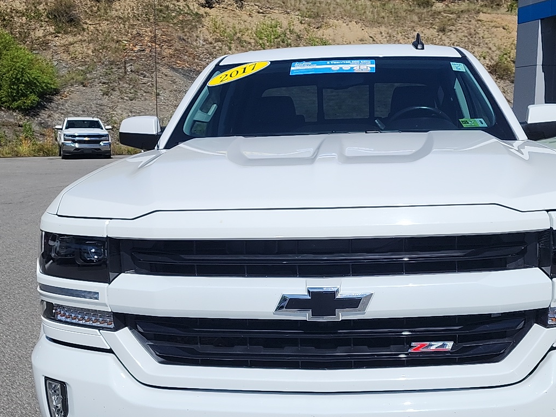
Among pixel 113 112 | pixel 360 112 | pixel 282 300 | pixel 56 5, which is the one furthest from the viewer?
pixel 56 5

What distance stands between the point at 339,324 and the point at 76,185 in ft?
3.72

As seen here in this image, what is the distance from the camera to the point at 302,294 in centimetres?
216

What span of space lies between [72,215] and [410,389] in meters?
1.20

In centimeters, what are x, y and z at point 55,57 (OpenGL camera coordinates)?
(-1312, 890, -4479)

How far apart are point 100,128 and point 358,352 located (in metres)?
28.1

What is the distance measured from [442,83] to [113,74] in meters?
40.9

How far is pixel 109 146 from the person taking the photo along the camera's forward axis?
94.1 feet

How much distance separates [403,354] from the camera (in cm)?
219

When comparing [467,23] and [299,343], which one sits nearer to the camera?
[299,343]

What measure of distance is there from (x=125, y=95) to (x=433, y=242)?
4055 cm

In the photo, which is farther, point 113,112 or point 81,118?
point 113,112

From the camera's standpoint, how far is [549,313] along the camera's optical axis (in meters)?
2.19

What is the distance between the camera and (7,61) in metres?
38.3

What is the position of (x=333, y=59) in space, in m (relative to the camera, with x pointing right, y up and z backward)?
(0.31, 0.82, -4.11)

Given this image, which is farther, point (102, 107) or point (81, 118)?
point (102, 107)

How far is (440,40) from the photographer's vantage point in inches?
1983

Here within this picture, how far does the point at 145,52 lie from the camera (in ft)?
149

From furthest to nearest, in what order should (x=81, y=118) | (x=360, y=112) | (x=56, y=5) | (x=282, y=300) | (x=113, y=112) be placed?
(x=56, y=5)
(x=113, y=112)
(x=81, y=118)
(x=360, y=112)
(x=282, y=300)

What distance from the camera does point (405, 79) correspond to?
404cm

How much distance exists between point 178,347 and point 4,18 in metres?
49.8

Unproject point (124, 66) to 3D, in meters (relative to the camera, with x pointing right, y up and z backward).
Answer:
(-8.89, 8.24, -43.86)

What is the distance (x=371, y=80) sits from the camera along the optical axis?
3999 millimetres
